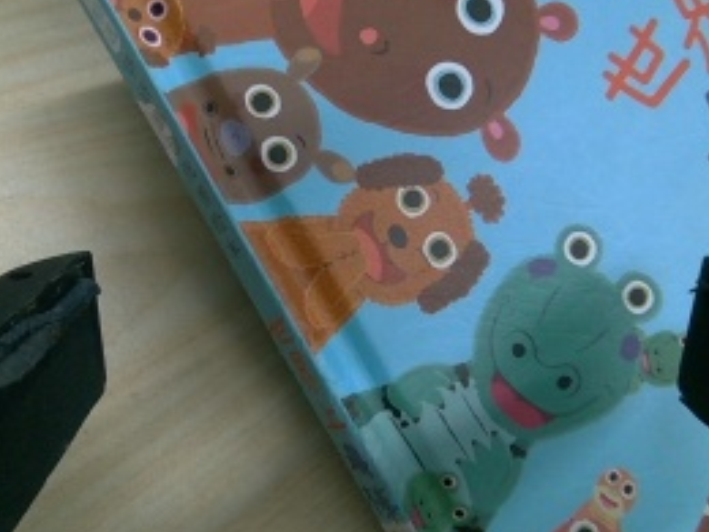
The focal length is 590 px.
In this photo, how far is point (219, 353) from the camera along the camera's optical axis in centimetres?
12.9

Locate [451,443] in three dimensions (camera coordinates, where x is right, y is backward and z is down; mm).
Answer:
(17, -107, 31)

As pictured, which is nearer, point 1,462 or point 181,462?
point 1,462

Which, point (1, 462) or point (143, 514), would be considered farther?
point (143, 514)

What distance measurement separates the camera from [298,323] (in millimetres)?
104

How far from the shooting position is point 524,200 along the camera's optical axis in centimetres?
11.4

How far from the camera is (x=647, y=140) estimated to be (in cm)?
10.8

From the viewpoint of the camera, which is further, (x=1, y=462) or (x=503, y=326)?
(x=503, y=326)

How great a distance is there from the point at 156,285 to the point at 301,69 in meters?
0.06

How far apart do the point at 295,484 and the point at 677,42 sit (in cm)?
12.3

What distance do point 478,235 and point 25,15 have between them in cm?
12.4

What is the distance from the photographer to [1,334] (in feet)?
0.21

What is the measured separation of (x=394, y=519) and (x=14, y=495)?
64mm

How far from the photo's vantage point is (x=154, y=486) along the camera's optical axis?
113mm

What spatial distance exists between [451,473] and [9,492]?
7.0cm

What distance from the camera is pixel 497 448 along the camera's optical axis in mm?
109

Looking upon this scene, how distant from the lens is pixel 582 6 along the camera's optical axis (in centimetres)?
12.0

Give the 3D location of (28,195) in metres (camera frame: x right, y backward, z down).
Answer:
(-0.071, -0.125, -0.015)

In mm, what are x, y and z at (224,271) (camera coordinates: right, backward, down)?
(-30, -137, 1)

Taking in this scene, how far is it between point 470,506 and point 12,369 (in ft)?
0.26

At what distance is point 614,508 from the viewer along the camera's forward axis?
0.11 metres
